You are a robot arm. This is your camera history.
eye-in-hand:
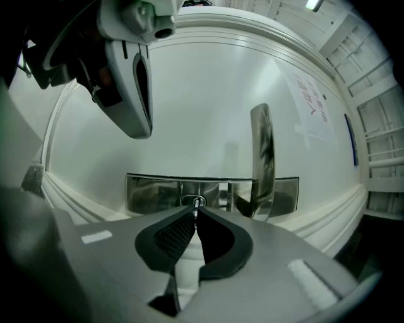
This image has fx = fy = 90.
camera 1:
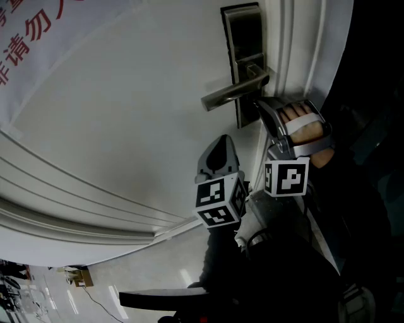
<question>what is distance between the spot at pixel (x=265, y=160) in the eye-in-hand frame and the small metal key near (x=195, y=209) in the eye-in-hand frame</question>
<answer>0.088 m.</answer>
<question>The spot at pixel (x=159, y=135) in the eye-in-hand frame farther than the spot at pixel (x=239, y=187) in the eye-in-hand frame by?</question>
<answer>0.027 m.</answer>
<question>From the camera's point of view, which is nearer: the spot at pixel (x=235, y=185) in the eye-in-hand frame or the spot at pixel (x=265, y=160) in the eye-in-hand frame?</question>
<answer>The spot at pixel (x=265, y=160) in the eye-in-hand frame.</answer>
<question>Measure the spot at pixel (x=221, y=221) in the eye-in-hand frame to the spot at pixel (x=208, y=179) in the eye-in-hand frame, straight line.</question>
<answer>0.076 m.</answer>
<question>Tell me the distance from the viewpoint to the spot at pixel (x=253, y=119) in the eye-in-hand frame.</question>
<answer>0.099 m.</answer>
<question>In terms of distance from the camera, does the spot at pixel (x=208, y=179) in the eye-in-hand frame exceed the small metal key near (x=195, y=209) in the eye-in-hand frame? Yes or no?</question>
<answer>Yes.</answer>
